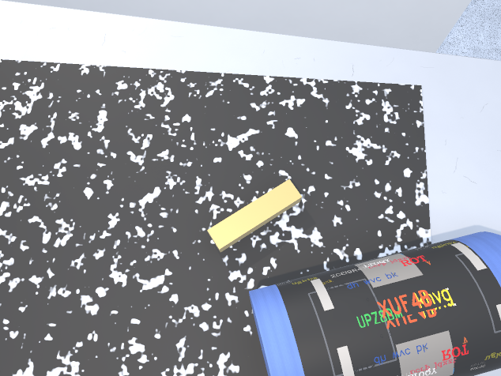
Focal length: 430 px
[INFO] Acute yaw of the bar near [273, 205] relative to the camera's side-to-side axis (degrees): 33
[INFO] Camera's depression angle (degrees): 72
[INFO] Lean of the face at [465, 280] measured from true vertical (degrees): 69
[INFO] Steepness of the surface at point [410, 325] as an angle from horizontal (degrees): 1
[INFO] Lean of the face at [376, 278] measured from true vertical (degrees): 48
